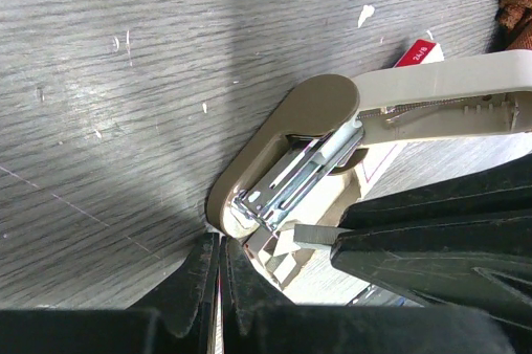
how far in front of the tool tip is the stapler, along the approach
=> approximately 1.7 centimeters
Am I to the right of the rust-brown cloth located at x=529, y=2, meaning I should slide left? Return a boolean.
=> false
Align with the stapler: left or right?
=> right
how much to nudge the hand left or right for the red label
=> right by 9.2 centimeters
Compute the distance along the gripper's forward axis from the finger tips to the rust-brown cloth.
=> approximately 15.0 centimeters
